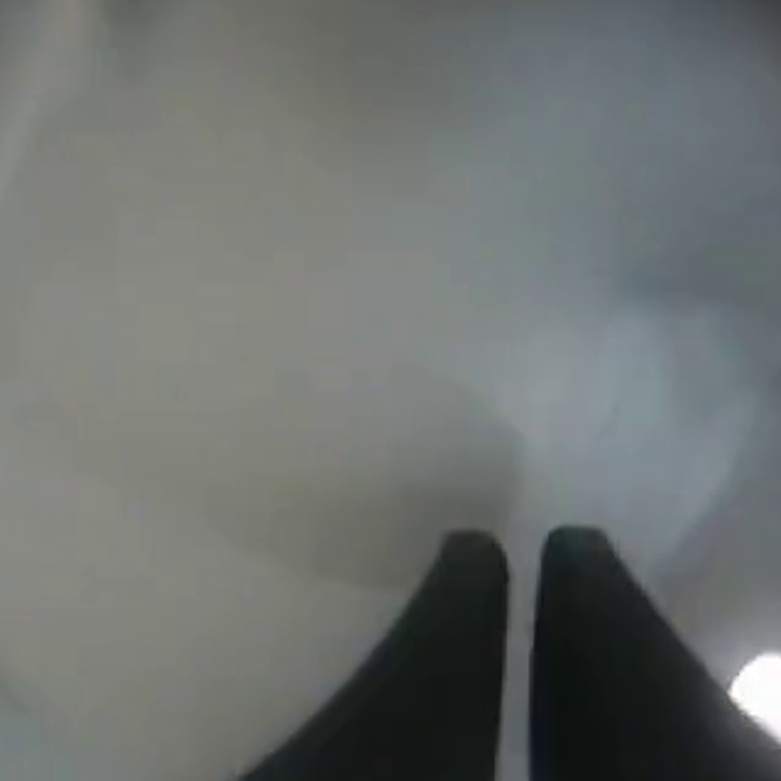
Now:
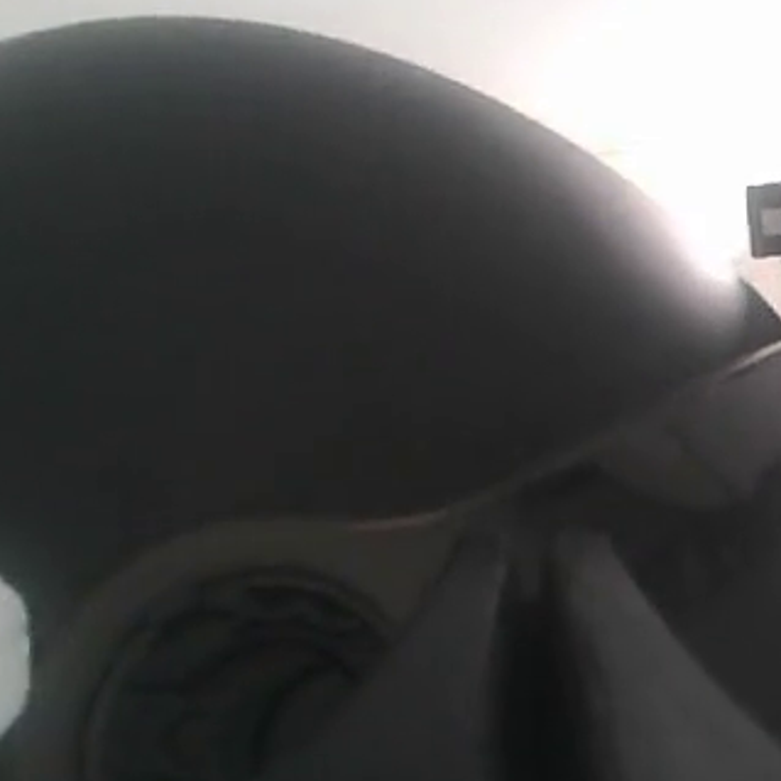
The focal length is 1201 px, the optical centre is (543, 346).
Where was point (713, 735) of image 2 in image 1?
on the gripper
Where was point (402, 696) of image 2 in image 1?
on the gripper
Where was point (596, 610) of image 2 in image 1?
on the gripper
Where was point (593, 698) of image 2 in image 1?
on the gripper
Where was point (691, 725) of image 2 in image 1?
on the gripper
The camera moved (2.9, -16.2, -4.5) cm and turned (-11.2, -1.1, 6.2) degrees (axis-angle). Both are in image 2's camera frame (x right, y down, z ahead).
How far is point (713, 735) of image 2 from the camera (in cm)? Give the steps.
Same point in image 1: it moves with the camera, so can't triangulate
Depth by eye ≈ 7.9 cm
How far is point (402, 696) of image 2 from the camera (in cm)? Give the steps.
Same point in image 1: it moves with the camera, so can't triangulate
Depth by eye ≈ 8.3 cm
